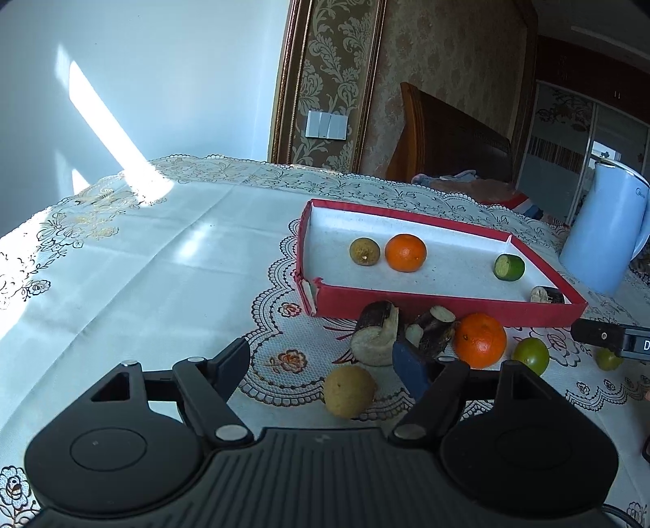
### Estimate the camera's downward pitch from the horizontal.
29 degrees

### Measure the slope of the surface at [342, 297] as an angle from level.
80 degrees

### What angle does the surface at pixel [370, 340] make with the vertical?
26 degrees

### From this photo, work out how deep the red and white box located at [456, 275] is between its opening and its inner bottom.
3.3 cm

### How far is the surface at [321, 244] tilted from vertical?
89 degrees

